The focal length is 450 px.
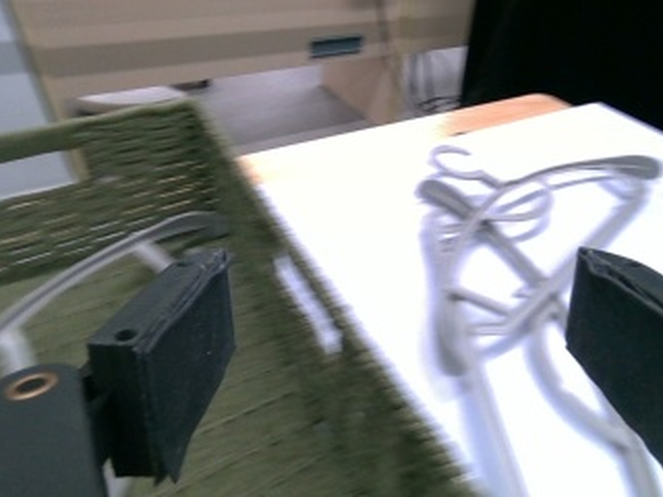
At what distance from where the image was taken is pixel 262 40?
4.679ft

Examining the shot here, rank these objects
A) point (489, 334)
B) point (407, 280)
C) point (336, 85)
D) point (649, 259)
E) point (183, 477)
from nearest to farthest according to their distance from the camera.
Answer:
point (183, 477)
point (489, 334)
point (407, 280)
point (649, 259)
point (336, 85)

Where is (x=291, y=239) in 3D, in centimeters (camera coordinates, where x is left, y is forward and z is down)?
(2.0, 22.4, -0.5)

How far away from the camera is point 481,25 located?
1431 millimetres

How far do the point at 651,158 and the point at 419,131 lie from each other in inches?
11.08

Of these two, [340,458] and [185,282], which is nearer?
[185,282]

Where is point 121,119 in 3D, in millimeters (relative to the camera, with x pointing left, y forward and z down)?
(145, 317, -90)

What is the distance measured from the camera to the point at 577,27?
4.014 ft

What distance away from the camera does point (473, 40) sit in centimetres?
147.0

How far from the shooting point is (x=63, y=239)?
34.3 centimetres

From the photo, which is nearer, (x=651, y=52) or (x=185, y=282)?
(x=185, y=282)

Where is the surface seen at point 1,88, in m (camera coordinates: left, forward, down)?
(0.811, 1.142, -0.395)

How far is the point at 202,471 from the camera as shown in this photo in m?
0.244

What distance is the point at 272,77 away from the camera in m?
2.235

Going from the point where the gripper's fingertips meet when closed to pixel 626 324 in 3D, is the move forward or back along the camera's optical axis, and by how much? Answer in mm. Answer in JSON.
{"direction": "back", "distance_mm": 36}

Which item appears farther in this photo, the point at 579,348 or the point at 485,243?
the point at 485,243

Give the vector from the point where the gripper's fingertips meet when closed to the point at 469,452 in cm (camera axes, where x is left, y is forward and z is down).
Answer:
(-6.6, 14.8, 11.3)

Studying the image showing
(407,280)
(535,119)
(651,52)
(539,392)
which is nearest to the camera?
(539,392)

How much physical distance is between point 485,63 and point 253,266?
143.4 centimetres

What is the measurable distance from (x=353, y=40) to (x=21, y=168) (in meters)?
1.102

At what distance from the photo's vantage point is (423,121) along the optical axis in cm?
64.6

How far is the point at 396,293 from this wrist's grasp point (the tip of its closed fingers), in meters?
0.248

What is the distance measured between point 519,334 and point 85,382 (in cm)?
31.8

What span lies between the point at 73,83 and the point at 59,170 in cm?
25.0

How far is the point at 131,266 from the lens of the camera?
35.5 centimetres

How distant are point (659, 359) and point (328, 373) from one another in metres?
0.170

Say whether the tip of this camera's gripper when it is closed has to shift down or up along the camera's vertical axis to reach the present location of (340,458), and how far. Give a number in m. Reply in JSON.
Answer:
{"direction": "down", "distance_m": 0.109}
